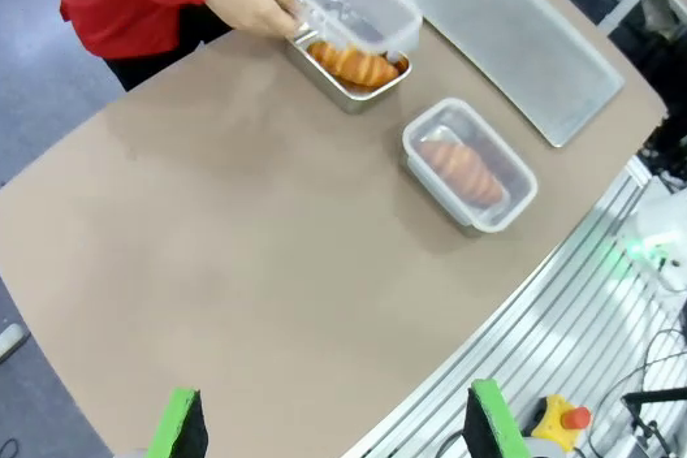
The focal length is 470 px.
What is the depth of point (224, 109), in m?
0.652
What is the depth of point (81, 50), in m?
1.587
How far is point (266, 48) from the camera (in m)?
0.689
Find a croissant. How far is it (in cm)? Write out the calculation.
Position in the image: (456, 161)
Edge pixels: (436, 141), (495, 203)
Size in the image = √((495 − 436)² + (203 − 141)²) = 86 px
Real size ≈ 12.7 cm
Distance = focal length × real size / size in the image = 470 × 12.7 / 86 = 69.4 cm
